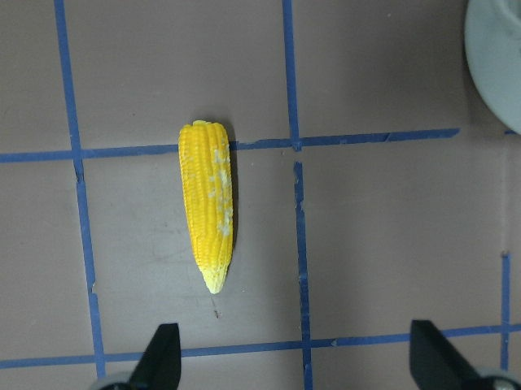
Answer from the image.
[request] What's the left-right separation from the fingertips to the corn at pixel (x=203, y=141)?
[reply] Estimate: 7.2 cm to the left.
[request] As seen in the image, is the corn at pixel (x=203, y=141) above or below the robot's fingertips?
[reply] In the image, the corn at pixel (x=203, y=141) is above the robot's fingertips.
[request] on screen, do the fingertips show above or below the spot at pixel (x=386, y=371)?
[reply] The fingertips appear above the spot at pixel (x=386, y=371) in the camera image.
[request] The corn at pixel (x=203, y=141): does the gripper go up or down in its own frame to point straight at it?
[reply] It's up.
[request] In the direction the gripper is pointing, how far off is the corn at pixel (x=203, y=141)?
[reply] The corn at pixel (x=203, y=141): 22.0 cm.
